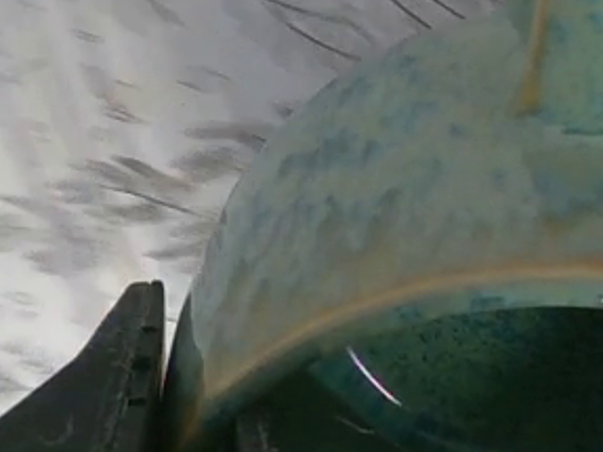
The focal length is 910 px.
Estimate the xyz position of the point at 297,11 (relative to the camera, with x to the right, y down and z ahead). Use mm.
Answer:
(-1, -42, 177)

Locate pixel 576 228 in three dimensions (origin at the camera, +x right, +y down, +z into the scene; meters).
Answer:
(0.024, 0.000, 0.084)

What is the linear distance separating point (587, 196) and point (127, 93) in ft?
0.388

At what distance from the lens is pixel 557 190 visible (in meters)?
0.087

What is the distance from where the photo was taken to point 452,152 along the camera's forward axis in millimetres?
93

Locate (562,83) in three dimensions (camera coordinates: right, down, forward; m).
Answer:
(0.025, -0.014, 0.089)

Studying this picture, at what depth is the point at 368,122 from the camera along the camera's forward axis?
0.335 ft

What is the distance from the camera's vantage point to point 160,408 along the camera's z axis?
94 millimetres

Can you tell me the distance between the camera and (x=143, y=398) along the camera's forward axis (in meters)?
0.093

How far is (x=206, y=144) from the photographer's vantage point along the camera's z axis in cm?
18.9

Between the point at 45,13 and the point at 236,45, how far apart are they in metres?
0.039

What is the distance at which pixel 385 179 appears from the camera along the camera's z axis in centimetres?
9.4

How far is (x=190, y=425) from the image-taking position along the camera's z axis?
91 mm

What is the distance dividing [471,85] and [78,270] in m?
0.126

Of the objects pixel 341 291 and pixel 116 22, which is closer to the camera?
pixel 341 291

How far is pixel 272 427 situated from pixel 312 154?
0.109 ft

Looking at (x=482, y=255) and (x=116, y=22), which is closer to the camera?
(x=482, y=255)

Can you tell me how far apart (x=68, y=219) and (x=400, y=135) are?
0.381 feet

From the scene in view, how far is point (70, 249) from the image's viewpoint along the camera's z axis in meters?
0.199

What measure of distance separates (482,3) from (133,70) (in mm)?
70
